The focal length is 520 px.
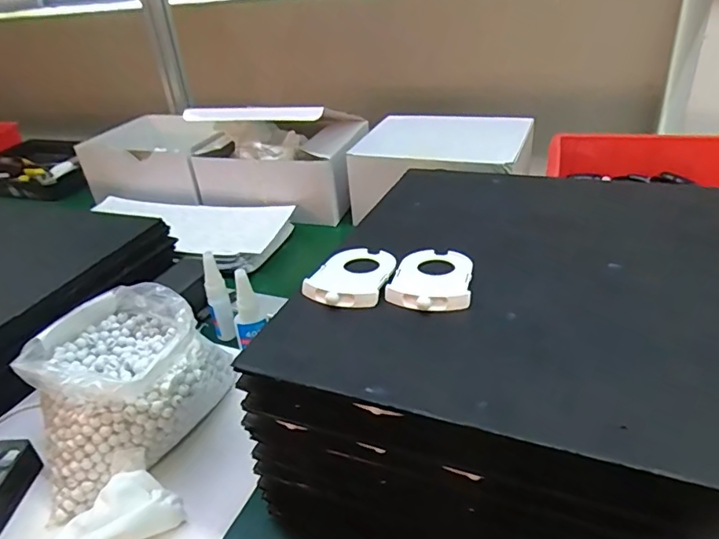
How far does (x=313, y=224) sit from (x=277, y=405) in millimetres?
520

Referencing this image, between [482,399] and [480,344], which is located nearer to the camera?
[482,399]

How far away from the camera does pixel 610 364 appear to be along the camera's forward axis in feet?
0.990

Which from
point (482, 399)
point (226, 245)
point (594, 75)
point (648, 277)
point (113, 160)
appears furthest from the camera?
point (594, 75)

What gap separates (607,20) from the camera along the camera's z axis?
1.388 metres

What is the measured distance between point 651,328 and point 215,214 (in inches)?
25.83

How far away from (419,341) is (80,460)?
0.290 meters

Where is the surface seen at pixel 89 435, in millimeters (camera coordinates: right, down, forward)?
(-214, 131, 407)

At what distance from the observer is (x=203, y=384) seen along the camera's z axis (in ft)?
1.460

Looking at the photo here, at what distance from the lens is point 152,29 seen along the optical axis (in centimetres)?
104.8

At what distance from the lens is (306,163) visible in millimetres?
793

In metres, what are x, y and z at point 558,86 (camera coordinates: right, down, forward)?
(0.584, -0.539, 1.540)

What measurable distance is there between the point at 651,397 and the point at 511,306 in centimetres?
10.3

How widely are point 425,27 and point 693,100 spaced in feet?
3.070

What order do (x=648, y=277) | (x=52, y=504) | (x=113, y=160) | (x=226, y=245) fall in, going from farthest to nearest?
(x=113, y=160)
(x=226, y=245)
(x=52, y=504)
(x=648, y=277)

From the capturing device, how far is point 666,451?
25.0 cm

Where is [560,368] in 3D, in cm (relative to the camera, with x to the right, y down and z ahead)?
(11.7, 5.7, 30.3)

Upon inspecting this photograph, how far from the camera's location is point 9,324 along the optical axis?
1.701ft

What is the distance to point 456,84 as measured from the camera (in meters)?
1.758

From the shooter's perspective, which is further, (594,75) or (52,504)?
(594,75)

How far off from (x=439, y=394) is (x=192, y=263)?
442mm

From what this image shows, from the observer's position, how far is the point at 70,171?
3.496 ft

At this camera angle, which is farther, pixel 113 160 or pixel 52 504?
pixel 113 160
